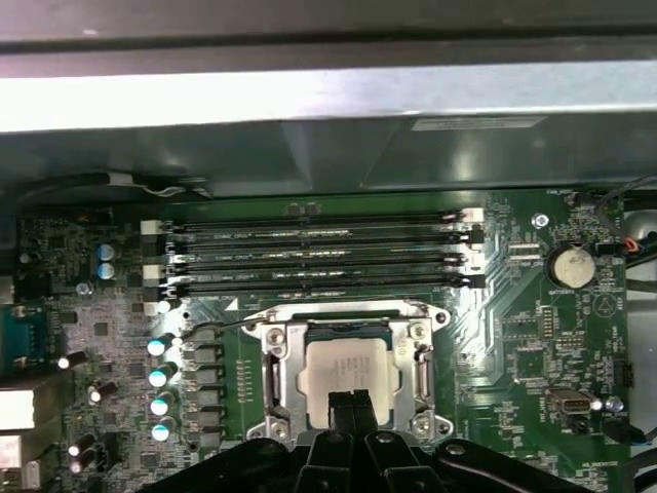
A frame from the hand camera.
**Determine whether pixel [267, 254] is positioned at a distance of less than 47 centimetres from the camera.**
yes

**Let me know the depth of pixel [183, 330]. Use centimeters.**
20 centimetres

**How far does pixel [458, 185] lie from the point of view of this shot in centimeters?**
20 centimetres

